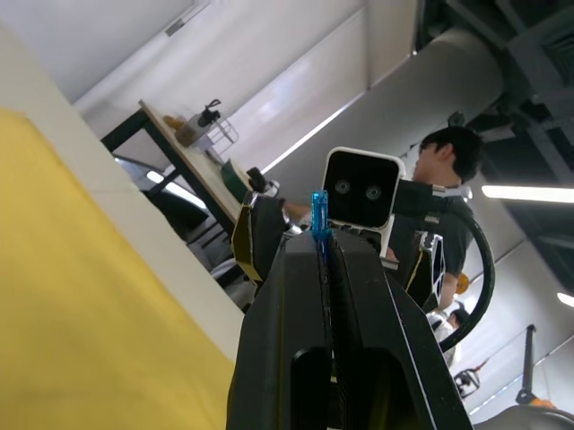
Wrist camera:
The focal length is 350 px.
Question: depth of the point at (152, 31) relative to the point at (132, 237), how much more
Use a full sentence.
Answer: Behind the point at (132, 237), at a greater camera distance, sits the point at (152, 31), by 25.6 in.

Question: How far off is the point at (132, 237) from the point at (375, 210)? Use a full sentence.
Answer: The segment joining the point at (375, 210) and the point at (132, 237) has a length of 17.3 in.

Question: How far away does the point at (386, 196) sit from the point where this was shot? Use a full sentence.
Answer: From the lens, the point at (386, 196) is about 8.1 in away.

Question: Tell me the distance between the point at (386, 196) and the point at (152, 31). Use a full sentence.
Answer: The actual distance between the point at (386, 196) and the point at (152, 31) is close to 50.1 in.

